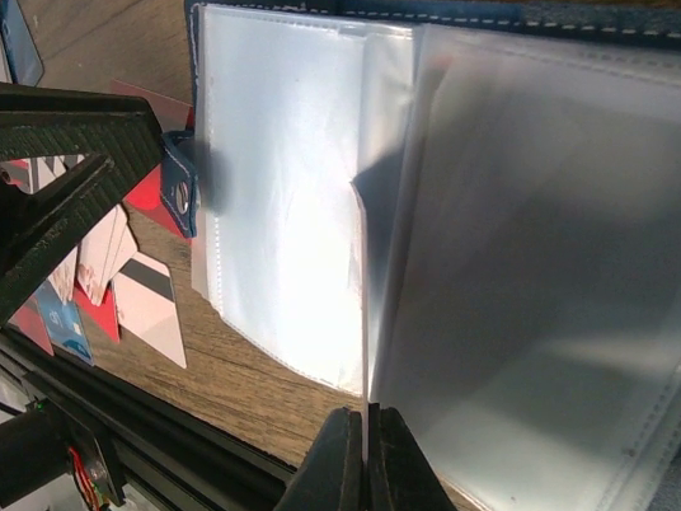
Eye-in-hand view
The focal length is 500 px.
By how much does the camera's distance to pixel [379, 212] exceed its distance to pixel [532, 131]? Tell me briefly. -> 1.2 inches behind.
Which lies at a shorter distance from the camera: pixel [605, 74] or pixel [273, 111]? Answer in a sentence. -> It's pixel [605, 74].
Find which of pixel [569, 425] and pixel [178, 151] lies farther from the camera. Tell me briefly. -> Farther: pixel [178, 151]
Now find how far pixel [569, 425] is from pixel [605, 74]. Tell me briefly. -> Somewhere around 2.4 inches.
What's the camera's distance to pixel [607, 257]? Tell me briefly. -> Depth: 3.0 inches.
